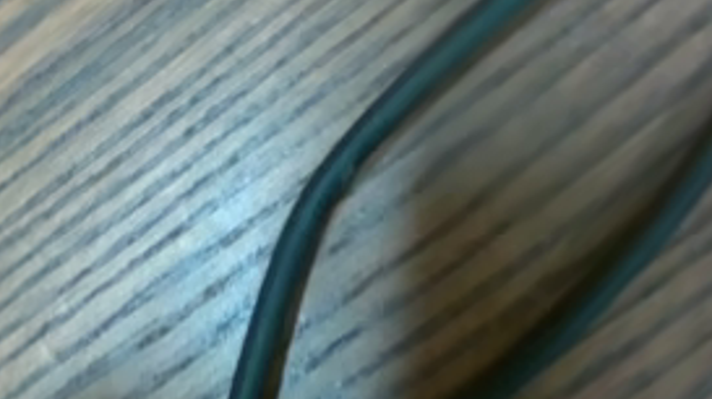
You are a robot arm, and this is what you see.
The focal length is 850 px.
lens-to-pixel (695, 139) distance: 10.0 centimeters
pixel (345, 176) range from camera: 10.0 centimeters
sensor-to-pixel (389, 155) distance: 10.1 centimeters
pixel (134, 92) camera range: 10.3 centimeters
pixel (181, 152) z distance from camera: 10.3 centimeters
